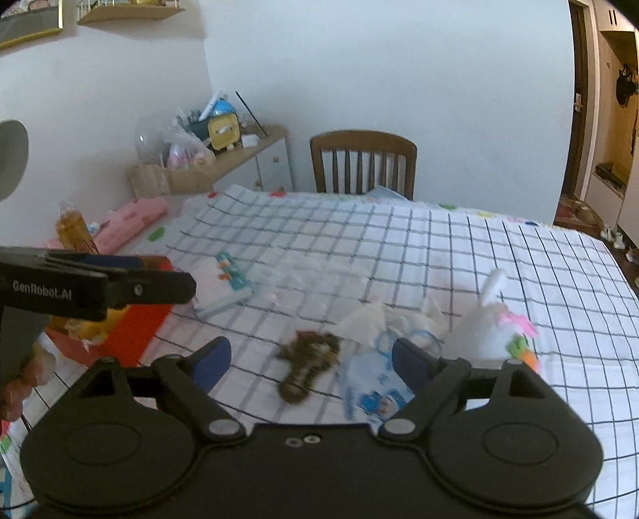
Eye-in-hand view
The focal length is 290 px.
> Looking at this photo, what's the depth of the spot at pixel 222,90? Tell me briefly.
42.4 inches.
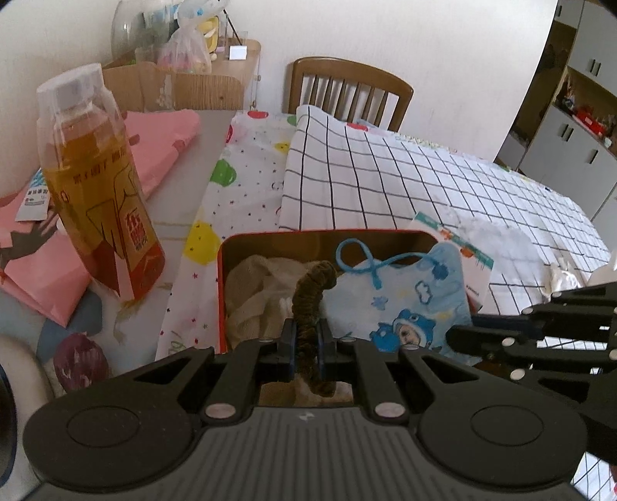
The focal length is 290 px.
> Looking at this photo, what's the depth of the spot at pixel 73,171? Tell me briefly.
4.7 inches.
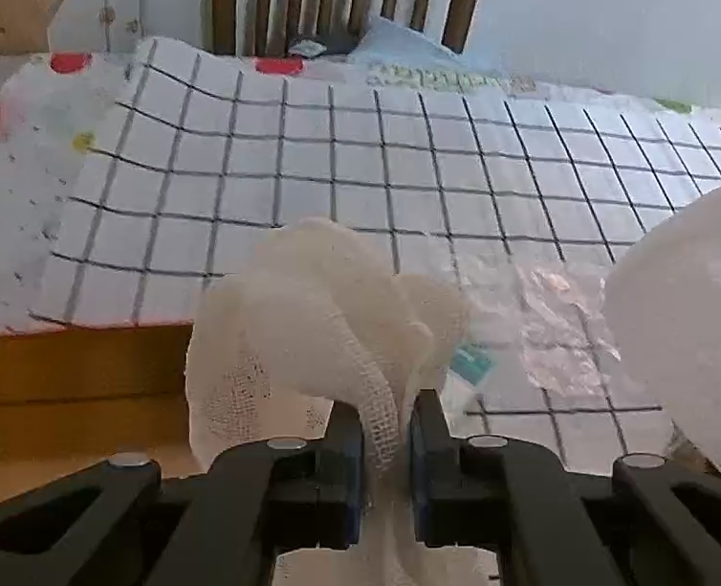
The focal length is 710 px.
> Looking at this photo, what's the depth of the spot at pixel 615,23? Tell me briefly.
50.9 inches.
